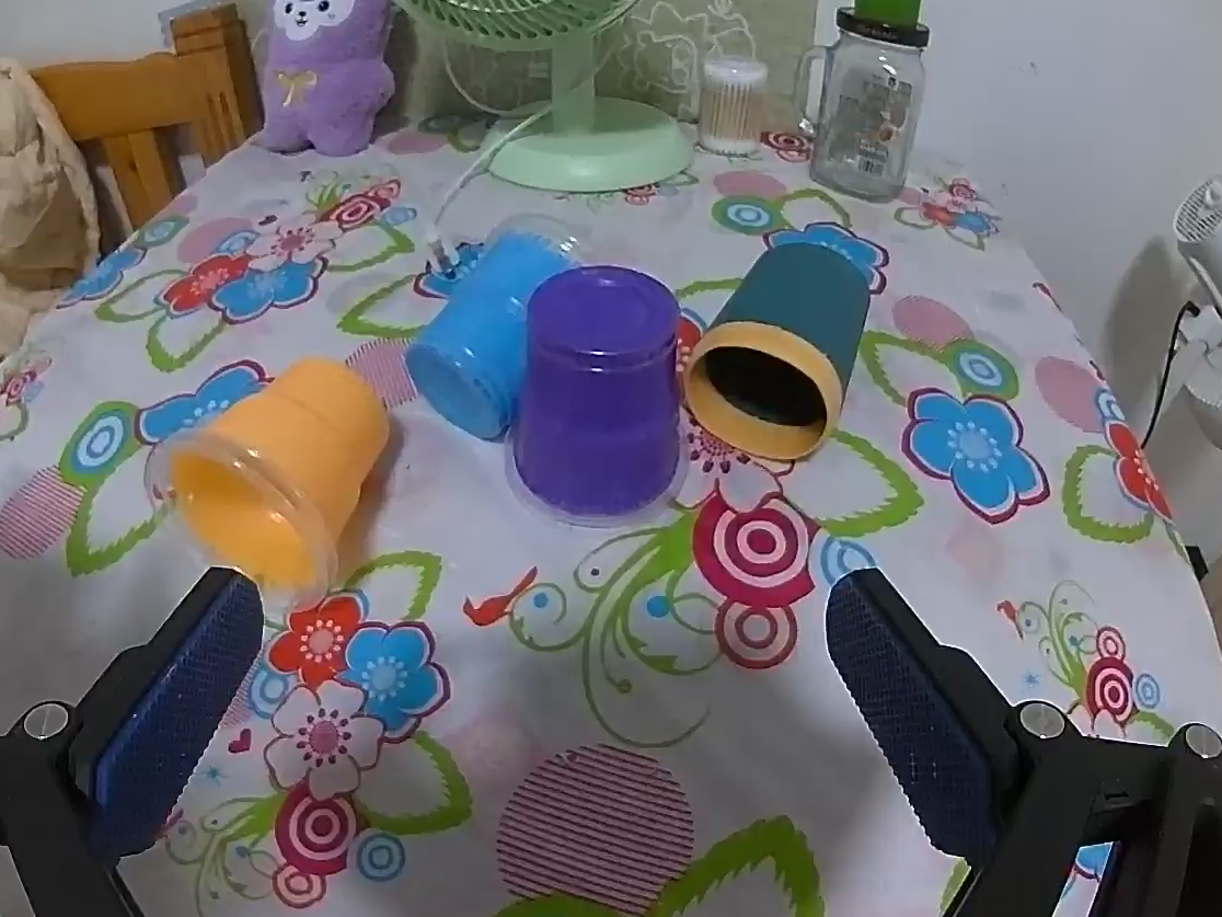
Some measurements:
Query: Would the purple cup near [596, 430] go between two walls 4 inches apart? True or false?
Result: true
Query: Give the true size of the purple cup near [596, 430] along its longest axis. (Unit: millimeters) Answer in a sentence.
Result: The estimated length of the purple cup near [596, 430] is 94 millimeters.
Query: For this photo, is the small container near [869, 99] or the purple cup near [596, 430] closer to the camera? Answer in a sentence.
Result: Between the small container near [869, 99] and the purple cup near [596, 430], the one that comes first in depth is the purple cup.
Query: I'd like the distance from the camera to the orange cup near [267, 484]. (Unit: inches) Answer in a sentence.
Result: The distance between the lens and the orange cup near [267, 484] is 8 inches.
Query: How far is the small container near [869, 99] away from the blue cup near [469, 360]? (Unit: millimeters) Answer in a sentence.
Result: A string stretched from the small container near [869, 99] to the blue cup near [469, 360] would measure 367 millimeters.
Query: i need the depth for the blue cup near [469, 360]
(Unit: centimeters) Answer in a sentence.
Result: From the lens, the blue cup near [469, 360] is about 26 centimeters away.
